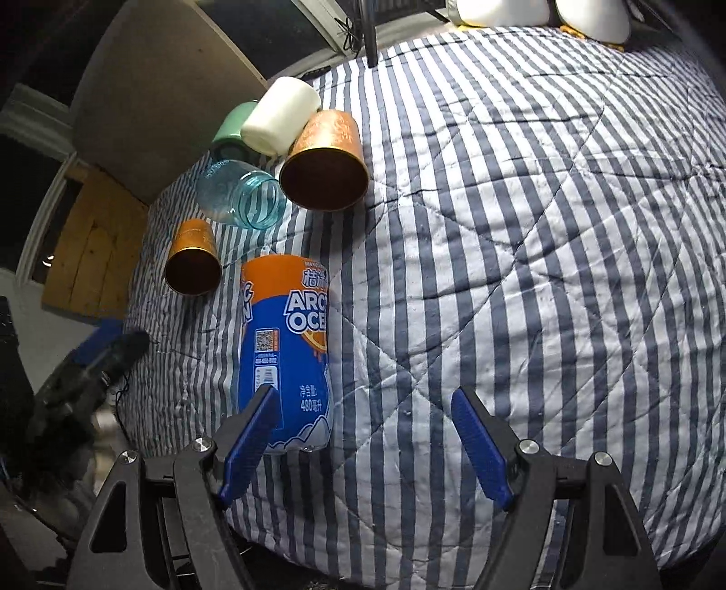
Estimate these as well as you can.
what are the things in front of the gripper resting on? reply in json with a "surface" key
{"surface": "quilted fabric with dark and white stripes"}

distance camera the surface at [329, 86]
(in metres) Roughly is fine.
0.38 metres.

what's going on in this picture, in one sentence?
a gripper with blue pads is reaching over striped quilted fabric where a blue and orange drink container lies near several cups and a clear bluish glass container.

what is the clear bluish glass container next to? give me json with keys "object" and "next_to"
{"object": "clear bluish glass container", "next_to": "the larger copper-colored cup"}

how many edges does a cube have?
twelve edges

